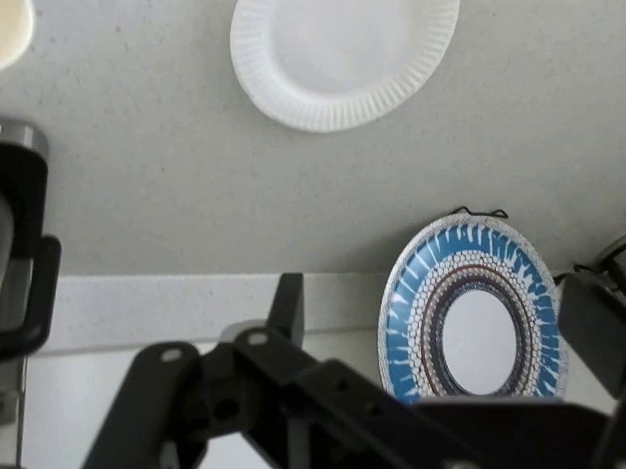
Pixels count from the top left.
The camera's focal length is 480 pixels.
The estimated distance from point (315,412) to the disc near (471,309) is 741 millimeters.
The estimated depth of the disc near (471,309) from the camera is 774 millimeters.
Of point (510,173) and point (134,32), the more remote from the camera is point (510,173).
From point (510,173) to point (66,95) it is 605 millimeters.
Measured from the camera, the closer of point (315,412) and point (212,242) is point (315,412).
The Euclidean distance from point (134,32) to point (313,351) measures 505 millimeters.
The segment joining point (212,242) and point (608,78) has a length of 576 millimeters.
